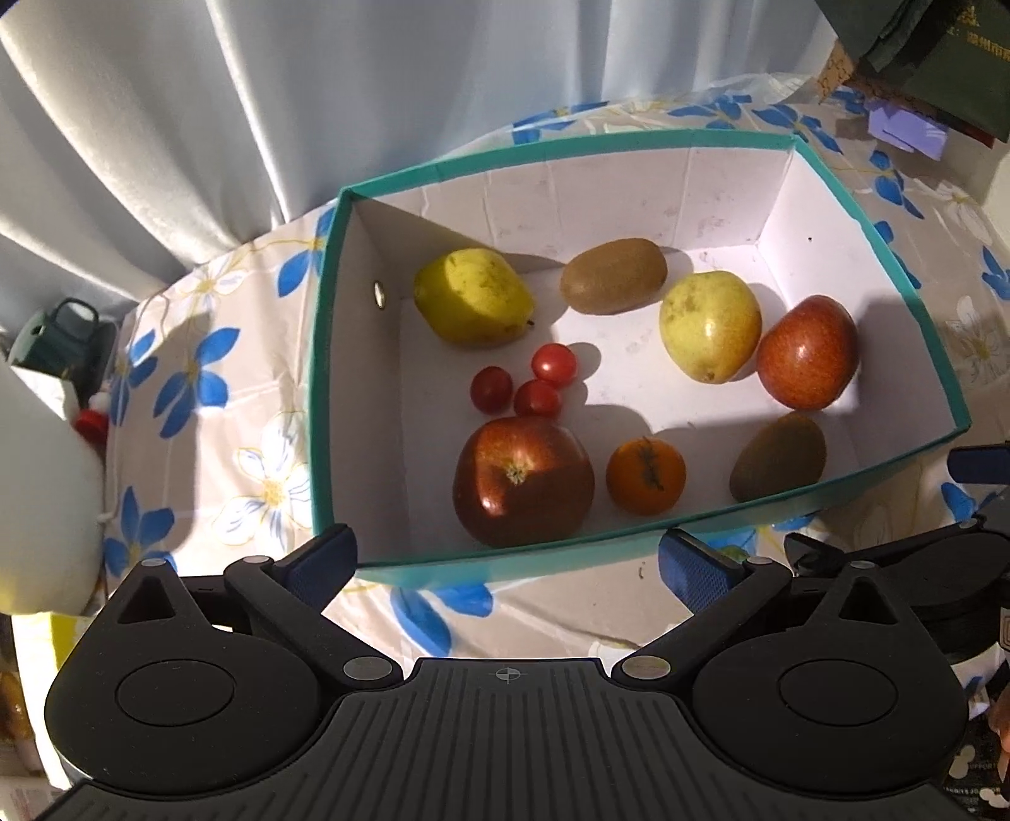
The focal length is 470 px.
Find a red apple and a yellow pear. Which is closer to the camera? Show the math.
Red apple: at (524, 485), depth ≈ 20.8 cm
Yellow pear: at (471, 297), depth ≈ 26.1 cm
Compare the depths: 20.8 < 26.1
Closer to the camera: red apple
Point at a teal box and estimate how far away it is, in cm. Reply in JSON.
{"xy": [748, 203], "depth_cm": 27.6}
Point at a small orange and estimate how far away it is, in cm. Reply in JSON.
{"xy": [647, 474], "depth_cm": 22.1}
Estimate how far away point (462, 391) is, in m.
0.294
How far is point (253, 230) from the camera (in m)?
0.389
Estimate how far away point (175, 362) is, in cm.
34.7
